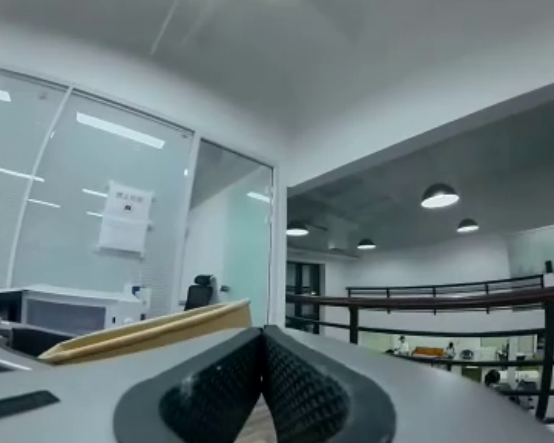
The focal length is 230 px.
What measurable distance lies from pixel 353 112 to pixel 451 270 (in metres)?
5.232

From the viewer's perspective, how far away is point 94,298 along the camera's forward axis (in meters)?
0.648

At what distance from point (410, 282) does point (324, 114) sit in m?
5.354

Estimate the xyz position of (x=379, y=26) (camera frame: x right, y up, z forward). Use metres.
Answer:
(1.120, 2.052, 1.921)

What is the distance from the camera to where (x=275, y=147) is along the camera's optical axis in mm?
2549

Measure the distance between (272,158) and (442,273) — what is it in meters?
5.438

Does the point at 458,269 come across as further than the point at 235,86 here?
Yes

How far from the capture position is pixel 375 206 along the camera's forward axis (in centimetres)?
588.6

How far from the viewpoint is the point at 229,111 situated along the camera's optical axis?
7.244 ft

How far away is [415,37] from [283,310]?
2860 millimetres

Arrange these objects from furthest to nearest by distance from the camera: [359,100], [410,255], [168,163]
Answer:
[410,255] → [359,100] → [168,163]

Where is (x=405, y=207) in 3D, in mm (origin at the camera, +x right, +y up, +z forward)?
(3454, 352, 5824)

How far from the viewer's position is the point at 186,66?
194.6 cm

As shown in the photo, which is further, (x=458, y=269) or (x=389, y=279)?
(x=389, y=279)

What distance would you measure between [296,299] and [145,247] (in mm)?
1473

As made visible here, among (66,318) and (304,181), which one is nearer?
(66,318)

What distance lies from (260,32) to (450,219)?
595.1cm

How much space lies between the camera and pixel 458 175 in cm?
437.3

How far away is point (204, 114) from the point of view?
6.618 feet

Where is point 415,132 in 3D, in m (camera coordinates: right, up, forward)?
(1.052, 0.664, 1.561)

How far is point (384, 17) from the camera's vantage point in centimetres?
188.0

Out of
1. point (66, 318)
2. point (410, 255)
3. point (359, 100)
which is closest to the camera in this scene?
point (66, 318)

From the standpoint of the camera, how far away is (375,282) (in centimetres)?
643.5
